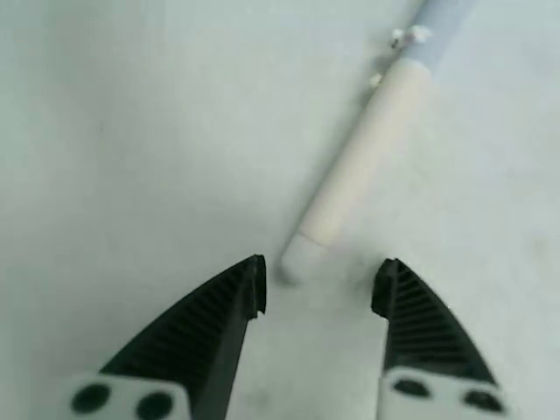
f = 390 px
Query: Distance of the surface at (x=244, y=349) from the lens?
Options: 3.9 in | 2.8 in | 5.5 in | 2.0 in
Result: 5.5 in
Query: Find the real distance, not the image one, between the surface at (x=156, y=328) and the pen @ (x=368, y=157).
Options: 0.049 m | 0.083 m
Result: 0.083 m
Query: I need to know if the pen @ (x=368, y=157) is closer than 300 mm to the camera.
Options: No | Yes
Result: Yes
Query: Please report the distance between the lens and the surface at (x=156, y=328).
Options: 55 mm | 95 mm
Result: 95 mm
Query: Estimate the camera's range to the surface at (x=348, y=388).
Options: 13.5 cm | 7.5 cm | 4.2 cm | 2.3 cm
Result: 13.5 cm
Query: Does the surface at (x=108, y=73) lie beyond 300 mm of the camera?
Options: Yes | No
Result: No
